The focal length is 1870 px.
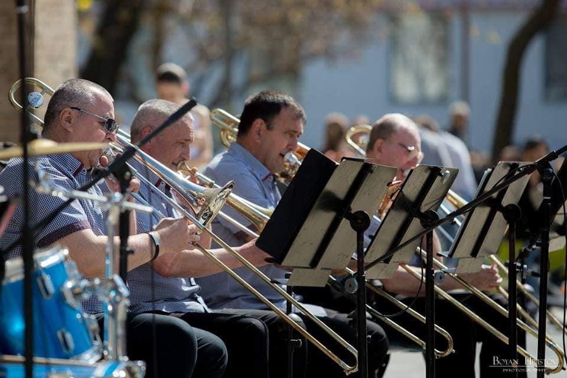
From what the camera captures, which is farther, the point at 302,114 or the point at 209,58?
the point at 209,58

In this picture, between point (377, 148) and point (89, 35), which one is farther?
point (89, 35)

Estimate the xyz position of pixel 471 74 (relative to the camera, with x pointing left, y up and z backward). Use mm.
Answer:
(-5013, 3071, -49875)

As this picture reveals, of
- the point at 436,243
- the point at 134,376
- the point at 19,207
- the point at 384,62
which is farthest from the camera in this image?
the point at 384,62

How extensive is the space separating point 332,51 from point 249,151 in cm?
3361

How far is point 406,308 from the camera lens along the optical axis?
909cm

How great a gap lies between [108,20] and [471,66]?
25.5m

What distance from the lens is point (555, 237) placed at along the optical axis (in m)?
10.4

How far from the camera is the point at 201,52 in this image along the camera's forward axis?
136ft

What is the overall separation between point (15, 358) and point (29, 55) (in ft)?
3.86

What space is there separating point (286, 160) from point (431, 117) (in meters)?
41.2

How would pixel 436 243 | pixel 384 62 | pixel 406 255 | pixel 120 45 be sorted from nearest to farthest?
pixel 406 255
pixel 436 243
pixel 120 45
pixel 384 62

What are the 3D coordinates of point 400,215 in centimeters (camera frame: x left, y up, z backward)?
(-51, -12, -812)

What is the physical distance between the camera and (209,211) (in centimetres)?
784

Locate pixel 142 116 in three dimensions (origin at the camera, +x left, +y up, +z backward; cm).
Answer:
(69, 36, -918)

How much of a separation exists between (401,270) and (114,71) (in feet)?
50.9

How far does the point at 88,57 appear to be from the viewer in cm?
2677

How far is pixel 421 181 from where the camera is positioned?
806 cm

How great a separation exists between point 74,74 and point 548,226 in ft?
29.7

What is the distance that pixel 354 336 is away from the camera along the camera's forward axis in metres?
9.09

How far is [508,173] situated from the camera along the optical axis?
8.39 m

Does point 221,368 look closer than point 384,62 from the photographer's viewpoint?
Yes

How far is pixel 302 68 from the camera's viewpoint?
47781mm
